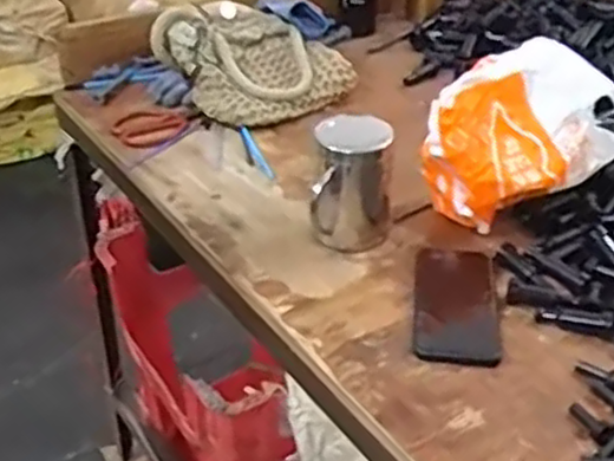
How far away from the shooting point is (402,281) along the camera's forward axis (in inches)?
31.41

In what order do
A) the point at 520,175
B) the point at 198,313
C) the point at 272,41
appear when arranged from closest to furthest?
the point at 520,175 < the point at 272,41 < the point at 198,313

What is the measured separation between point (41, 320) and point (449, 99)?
1298 mm

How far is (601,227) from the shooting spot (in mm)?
819

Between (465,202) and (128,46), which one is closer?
(465,202)

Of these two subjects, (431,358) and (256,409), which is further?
(256,409)

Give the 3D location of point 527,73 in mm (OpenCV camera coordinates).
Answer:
(215, -153, 817)

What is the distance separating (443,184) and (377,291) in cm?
13.8

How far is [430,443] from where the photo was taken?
2.094 ft

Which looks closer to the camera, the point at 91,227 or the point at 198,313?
the point at 91,227

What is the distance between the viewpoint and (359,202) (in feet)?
2.750

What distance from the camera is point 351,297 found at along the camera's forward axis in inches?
30.73

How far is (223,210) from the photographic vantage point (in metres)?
0.904

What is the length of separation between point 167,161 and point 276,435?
0.387 metres

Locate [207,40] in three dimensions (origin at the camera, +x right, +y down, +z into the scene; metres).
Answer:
(-0.132, -0.251, 1.086)

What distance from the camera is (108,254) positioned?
1.184 meters

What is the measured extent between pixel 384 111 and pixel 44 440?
2.913 feet

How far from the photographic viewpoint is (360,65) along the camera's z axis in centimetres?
122.5

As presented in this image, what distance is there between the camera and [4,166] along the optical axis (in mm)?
2309

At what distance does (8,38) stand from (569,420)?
1910 mm

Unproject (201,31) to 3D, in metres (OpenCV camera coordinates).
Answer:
(-0.140, -0.263, 1.084)

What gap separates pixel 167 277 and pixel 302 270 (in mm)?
523

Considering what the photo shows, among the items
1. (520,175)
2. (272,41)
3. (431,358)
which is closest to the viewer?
(431,358)
